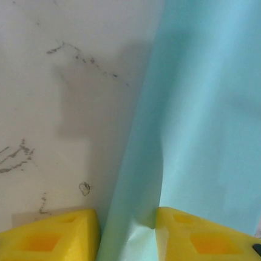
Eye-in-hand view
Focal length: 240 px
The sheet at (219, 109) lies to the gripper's right.
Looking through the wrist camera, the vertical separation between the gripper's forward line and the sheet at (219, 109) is 0.035 m up.
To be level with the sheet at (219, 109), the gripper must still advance 0.031 m.
